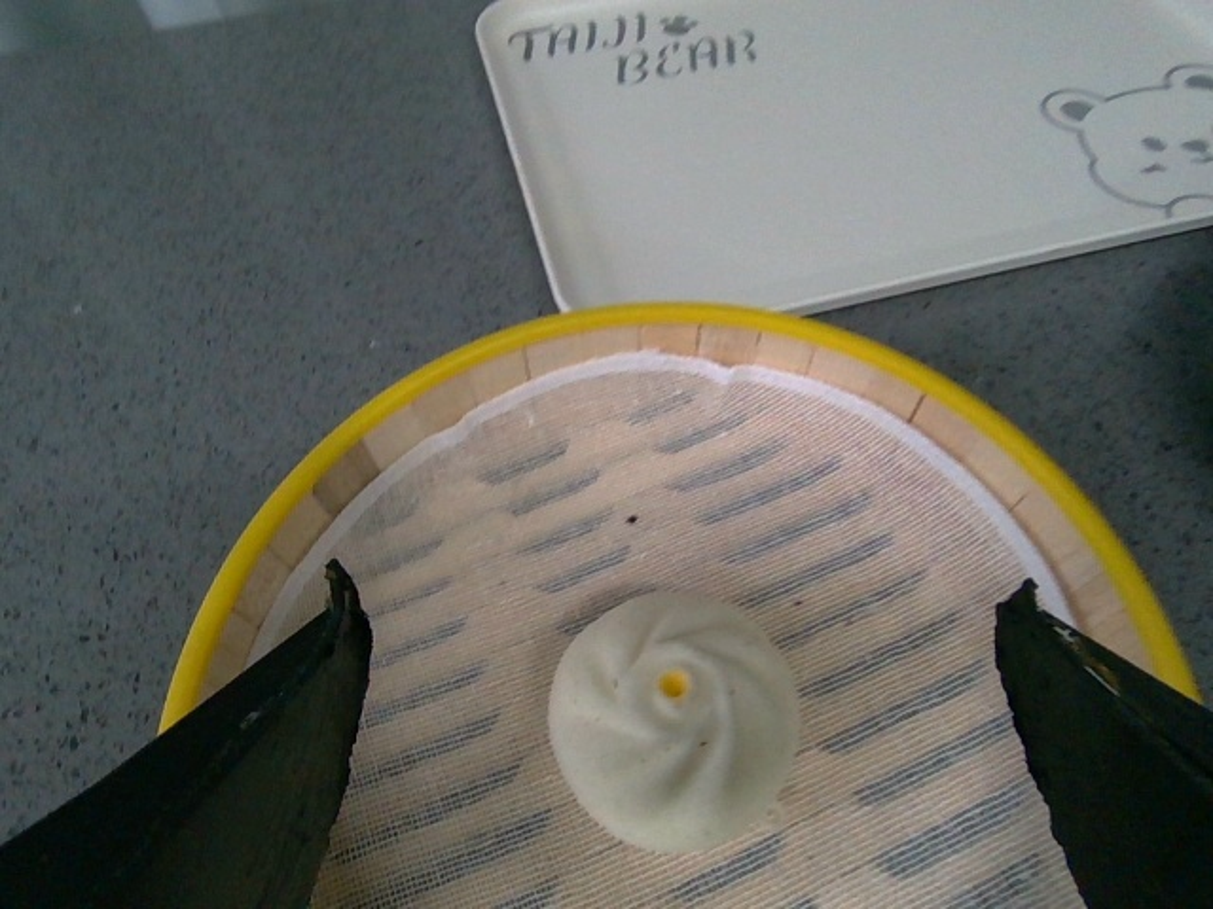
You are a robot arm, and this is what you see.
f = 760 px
**Looking at the picture, what's the actual width of the bun? [cm] Number only.**
5.5

**Give me the range from the camera to the bun. [cm] Number only.**
15.8

